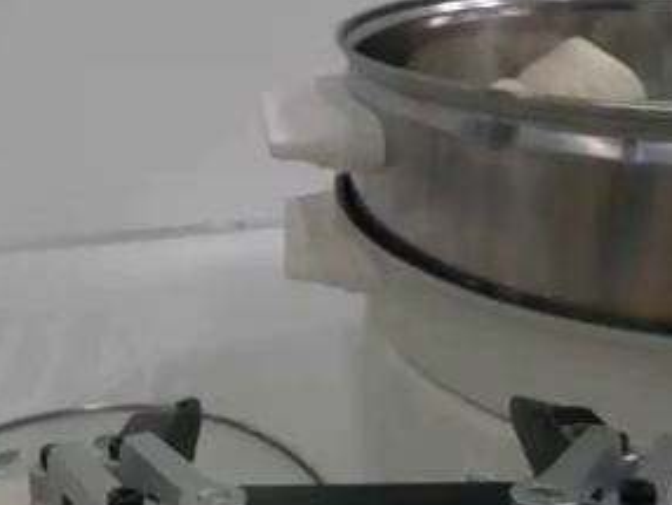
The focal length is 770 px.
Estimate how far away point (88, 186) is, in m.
0.66
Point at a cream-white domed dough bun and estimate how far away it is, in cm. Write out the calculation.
Position in the image: (574, 71)
Edge pixels: (530, 64), (636, 73)
Size in the image = √((636 − 530)² + (73 − 64)²) = 106 px
Real size ≈ 5.5 cm
Depth = focal length × real size / size in the image = 770 × 5.5 / 106 = 40.0 cm
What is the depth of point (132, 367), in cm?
50.2
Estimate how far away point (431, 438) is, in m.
0.33
